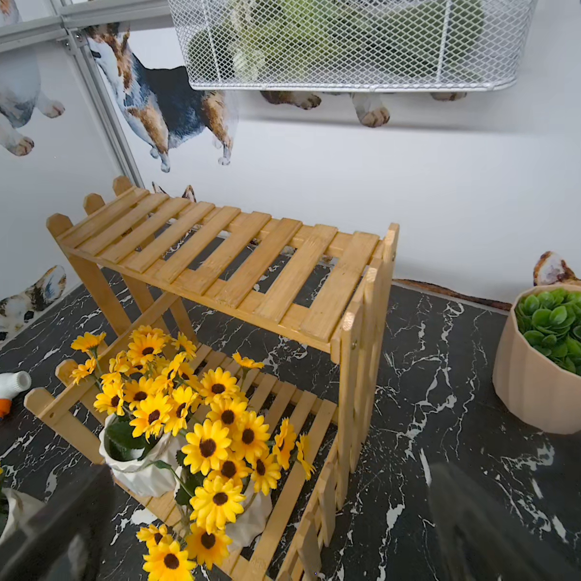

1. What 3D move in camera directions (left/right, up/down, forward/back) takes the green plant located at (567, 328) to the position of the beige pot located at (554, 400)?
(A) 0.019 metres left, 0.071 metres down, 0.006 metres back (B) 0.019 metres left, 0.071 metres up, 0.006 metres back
A
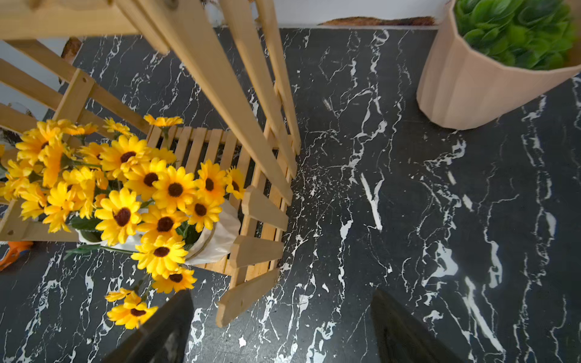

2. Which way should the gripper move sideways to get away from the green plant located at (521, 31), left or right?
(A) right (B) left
B
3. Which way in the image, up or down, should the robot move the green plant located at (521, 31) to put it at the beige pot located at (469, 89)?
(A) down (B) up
A
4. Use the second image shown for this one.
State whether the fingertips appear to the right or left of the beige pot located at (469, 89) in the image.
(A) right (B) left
B
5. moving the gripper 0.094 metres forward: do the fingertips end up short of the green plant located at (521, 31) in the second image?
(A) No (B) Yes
B
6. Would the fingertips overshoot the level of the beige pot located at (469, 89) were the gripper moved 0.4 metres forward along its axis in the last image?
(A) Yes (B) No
A
